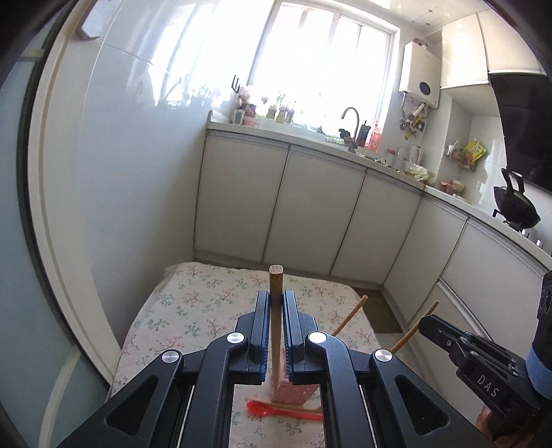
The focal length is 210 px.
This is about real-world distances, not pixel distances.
What distance is there between pixel x=341, y=332 and pixel x=443, y=151?
Roughly 147.5 centimeters.

how far away is pixel x=443, y=151 from the camera in this shot
Roughly 108.4 centimeters.

what is distance of pixel x=372, y=301 to the camera
Roughly 123.0 centimeters.

what is distance of pixel x=292, y=150 to the camera
Roughly 93.4 centimeters.

Which of pixel x=341, y=332 and pixel x=298, y=330 is at the greater distance from the camera?
Pixel x=341, y=332.

What's the camera depth reading for pixel x=333, y=72?
Roughly 126.9 centimeters.

Kindly provide the distance between pixel x=333, y=72 and pixel x=345, y=147.
Roughly 73.5 centimeters.

From the camera's point of view, is pixel x=345, y=147 more than 60 centimeters away? (Y/N)
Y.

